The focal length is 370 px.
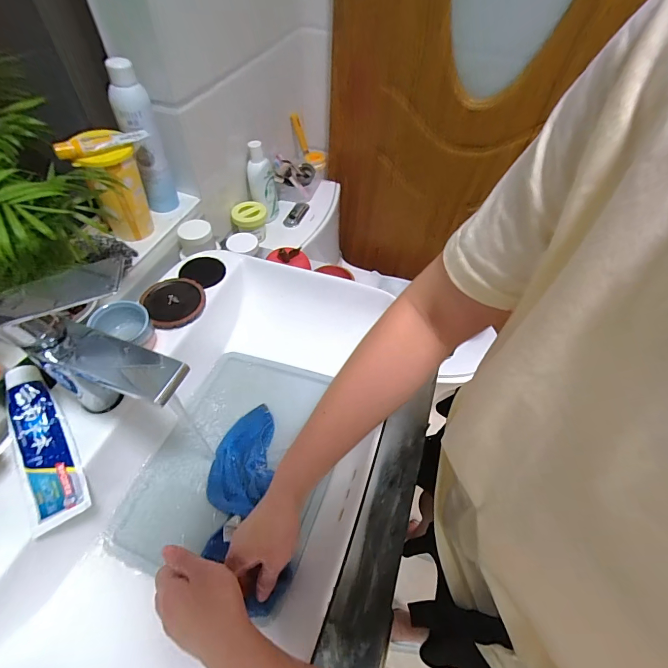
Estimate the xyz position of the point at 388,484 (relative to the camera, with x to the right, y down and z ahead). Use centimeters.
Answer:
(7.0, 19.2, 46.8)

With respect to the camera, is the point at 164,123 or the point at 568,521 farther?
the point at 164,123

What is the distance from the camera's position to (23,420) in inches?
16.26

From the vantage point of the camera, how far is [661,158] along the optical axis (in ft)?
0.506

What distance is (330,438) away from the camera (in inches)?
13.50

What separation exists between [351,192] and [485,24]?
0.521 metres

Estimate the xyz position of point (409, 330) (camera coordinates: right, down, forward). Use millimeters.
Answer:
(67, -3, 326)

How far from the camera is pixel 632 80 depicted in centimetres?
16.1

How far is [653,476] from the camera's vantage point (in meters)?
0.177

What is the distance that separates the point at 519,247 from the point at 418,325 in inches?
4.47

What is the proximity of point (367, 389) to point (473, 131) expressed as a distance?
0.919m

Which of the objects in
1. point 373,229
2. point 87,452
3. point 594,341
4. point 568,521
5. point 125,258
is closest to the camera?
point 594,341

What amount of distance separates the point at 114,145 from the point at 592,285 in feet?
2.100

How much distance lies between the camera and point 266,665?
25.5cm

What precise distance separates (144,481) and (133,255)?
0.377 metres

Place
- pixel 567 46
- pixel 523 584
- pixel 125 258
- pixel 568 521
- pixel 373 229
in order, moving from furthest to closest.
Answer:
1. pixel 373 229
2. pixel 567 46
3. pixel 125 258
4. pixel 523 584
5. pixel 568 521

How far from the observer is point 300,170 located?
1033mm

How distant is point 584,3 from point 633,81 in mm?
901

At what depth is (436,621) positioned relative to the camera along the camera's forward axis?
49.1 cm

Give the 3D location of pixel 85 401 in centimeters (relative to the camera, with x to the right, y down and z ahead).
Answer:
(-29.5, 8.0, 43.5)

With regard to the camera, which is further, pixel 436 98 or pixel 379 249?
pixel 379 249

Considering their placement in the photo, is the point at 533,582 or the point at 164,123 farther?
the point at 164,123

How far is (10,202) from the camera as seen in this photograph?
332 mm
